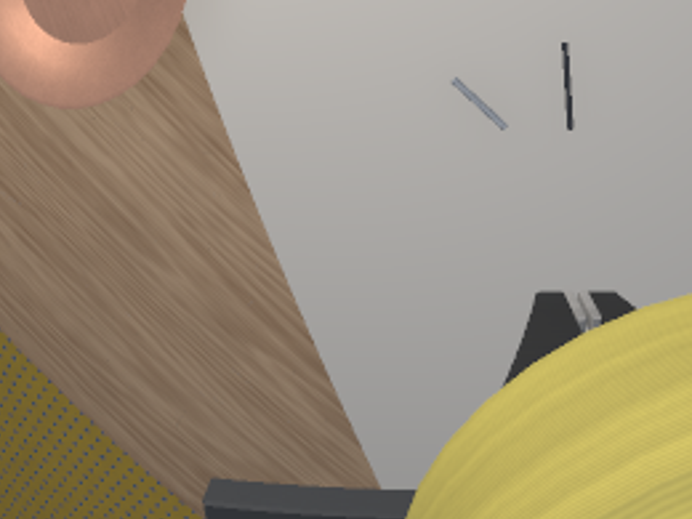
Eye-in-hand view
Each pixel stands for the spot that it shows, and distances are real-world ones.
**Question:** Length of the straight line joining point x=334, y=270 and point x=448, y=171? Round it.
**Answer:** 0.10 m

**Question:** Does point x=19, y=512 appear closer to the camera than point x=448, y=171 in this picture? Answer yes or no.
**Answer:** no

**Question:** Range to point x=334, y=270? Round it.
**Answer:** 0.45 m

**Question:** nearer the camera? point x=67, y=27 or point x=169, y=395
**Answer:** point x=67, y=27

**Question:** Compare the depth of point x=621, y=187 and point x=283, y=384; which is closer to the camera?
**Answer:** point x=621, y=187

